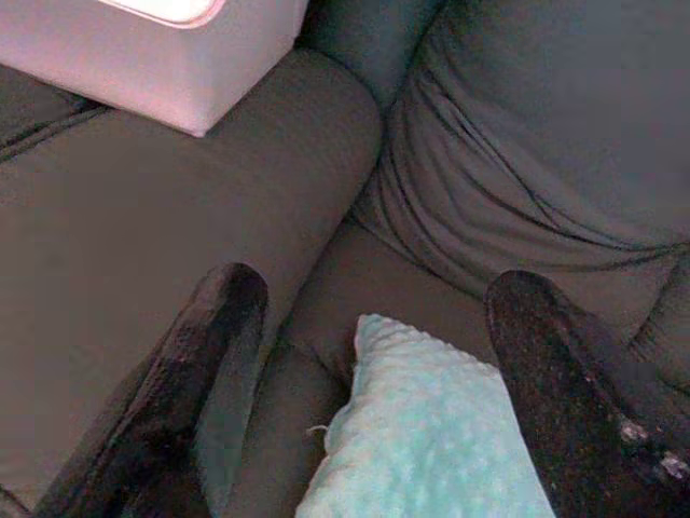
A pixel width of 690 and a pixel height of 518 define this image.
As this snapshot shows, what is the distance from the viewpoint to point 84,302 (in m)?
0.241

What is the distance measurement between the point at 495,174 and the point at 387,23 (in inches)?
9.37

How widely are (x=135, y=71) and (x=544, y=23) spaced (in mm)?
419

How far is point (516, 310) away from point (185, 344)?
64 millimetres

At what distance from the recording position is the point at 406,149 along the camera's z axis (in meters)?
0.568

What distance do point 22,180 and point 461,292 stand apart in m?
0.493

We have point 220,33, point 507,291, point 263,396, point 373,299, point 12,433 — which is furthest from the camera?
point 373,299

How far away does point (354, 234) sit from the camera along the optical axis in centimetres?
58.5

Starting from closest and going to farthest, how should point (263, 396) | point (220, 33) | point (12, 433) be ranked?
point (12, 433) → point (220, 33) → point (263, 396)

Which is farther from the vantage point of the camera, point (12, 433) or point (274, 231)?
point (274, 231)

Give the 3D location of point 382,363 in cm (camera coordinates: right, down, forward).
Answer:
(2.6, 8.4, 35.4)

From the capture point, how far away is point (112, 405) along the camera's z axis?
2.45 inches

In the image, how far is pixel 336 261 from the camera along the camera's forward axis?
530mm

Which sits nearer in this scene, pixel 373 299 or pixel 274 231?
pixel 274 231

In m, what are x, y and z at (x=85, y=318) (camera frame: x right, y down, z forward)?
(-0.145, 0.033, 0.238)

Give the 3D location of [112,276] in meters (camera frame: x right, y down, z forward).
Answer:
(-0.140, 0.010, 0.256)

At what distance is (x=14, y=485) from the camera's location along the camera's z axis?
0.208 m

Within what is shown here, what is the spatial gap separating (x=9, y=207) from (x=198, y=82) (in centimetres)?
14.2

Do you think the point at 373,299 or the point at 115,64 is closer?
the point at 115,64

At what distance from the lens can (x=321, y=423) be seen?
363 mm

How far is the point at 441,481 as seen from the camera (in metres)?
0.283

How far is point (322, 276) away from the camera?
0.501 meters

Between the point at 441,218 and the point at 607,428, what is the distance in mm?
515
